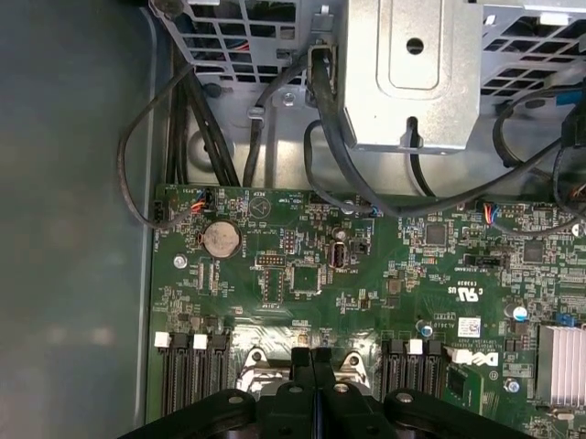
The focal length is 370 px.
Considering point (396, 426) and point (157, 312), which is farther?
point (157, 312)

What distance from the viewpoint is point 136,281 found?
0.19 meters

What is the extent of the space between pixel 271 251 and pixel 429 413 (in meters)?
0.12

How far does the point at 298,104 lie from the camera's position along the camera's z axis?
0.727 feet

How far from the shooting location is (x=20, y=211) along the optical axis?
103 millimetres

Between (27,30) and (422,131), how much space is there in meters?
0.12

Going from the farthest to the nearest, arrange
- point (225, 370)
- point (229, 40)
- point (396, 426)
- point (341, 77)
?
point (225, 370)
point (229, 40)
point (341, 77)
point (396, 426)

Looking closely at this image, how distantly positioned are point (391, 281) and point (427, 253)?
0.03 metres

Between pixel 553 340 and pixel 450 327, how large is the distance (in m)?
0.06

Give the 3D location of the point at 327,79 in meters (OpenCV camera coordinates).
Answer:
(0.014, -0.057, 0.142)

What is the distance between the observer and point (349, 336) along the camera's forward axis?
8.20 inches

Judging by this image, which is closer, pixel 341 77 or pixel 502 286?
pixel 341 77

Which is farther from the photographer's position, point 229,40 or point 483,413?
point 483,413

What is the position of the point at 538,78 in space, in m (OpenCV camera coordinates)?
(0.130, -0.076, 0.188)

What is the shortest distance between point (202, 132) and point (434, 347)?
6.99 inches

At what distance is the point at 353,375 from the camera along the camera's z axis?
20.3cm

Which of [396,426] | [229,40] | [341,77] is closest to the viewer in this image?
[396,426]

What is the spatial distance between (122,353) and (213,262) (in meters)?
0.07

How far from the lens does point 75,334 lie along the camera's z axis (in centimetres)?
13.8

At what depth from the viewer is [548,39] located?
0.496ft

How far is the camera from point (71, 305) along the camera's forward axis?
135 mm

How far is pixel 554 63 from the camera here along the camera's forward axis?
6.73 inches

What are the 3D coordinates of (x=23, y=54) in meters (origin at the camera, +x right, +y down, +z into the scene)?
(-0.075, -0.047, 0.100)
